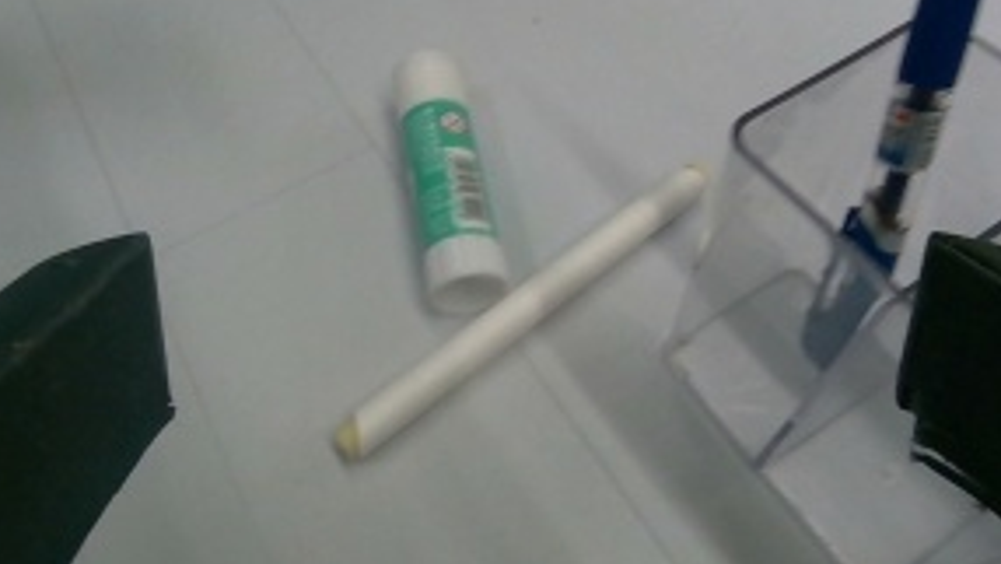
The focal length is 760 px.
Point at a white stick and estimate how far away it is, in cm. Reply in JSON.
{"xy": [397, 404], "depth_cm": 22.2}
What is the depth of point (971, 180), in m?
0.17
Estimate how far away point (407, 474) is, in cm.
21.7
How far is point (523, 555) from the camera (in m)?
0.20
